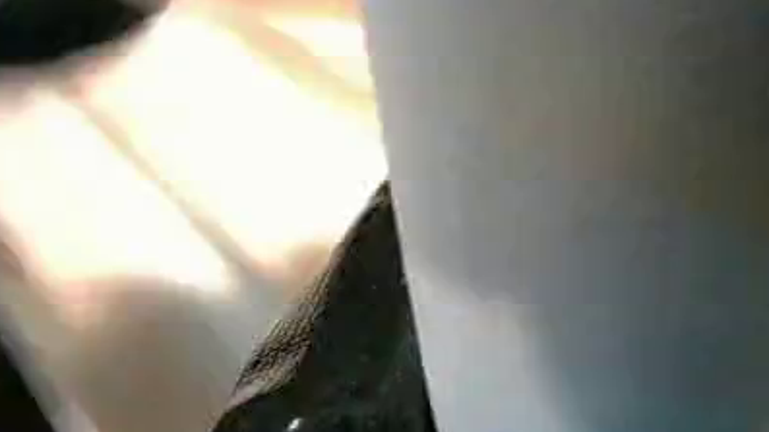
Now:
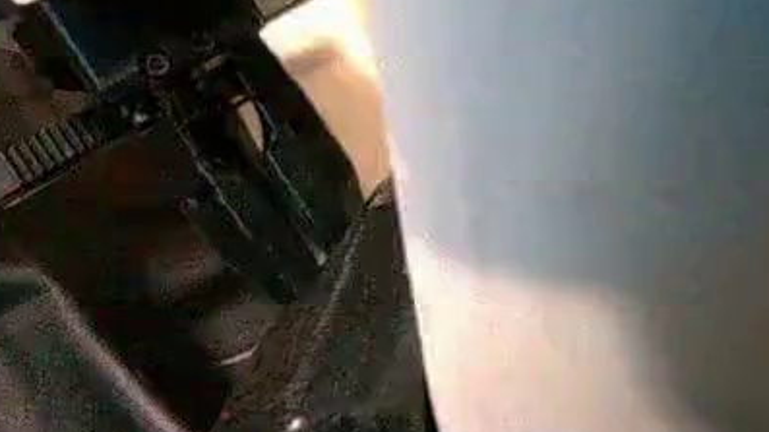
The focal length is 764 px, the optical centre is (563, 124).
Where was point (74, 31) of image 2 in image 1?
out of view
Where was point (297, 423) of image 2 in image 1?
on the gripper
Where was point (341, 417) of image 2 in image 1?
on the gripper
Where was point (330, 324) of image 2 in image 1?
on the gripper
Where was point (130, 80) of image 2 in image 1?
out of view
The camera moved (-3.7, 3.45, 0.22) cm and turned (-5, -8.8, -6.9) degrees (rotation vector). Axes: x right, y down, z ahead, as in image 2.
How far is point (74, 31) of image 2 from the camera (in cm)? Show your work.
In image 1: out of view, so can't triangulate
Depth by eye ~ 18.5 cm
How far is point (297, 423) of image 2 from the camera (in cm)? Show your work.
In image 1: it moves with the camera, so can't triangulate
Depth by eye ~ 6.2 cm
